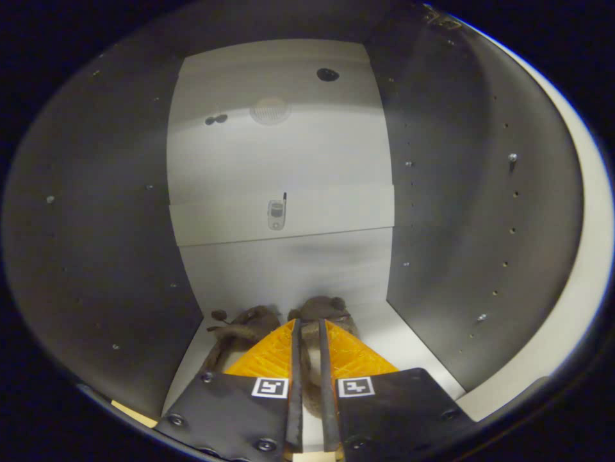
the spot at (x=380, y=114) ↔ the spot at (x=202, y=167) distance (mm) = 290
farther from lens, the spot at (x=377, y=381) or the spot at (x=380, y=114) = spot at (x=380, y=114)
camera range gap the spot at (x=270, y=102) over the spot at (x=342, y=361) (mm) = 172
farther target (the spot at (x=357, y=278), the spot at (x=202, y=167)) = spot at (x=357, y=278)
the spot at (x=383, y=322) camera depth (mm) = 287
